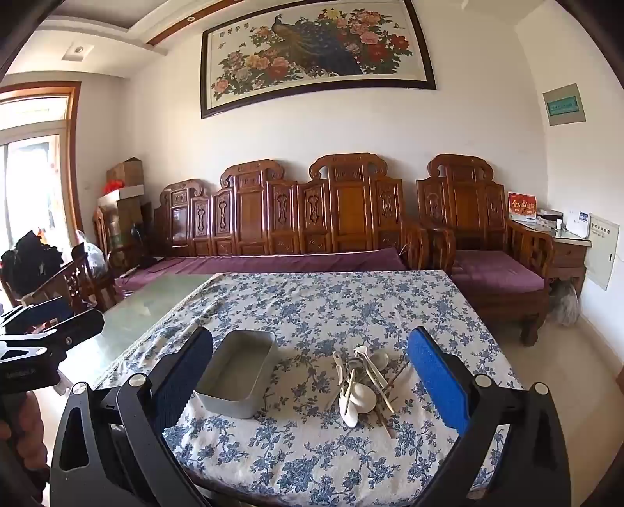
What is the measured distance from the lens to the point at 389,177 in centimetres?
144.6

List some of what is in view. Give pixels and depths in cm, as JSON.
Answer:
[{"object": "empty grey metal box", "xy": [239, 372], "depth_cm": 47.3}]

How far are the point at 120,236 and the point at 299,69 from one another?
6.508 feet

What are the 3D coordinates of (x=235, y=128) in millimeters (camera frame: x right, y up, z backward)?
(-576, 1037, -1582)

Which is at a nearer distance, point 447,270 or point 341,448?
point 341,448

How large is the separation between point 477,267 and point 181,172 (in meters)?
2.29

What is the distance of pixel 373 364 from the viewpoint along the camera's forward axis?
1.476 ft

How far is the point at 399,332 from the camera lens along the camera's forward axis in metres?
0.56

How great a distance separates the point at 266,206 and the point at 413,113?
125.0cm

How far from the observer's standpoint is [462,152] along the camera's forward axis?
4.281ft

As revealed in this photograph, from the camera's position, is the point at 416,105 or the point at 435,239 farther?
the point at 416,105

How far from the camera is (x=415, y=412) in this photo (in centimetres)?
33.0

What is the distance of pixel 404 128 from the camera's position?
1.36 metres

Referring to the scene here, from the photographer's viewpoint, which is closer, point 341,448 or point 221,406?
point 341,448

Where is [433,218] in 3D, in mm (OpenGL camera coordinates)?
(809, 292, -1418)

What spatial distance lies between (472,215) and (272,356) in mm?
1549

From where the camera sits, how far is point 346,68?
126.4 cm

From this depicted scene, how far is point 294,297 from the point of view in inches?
31.18
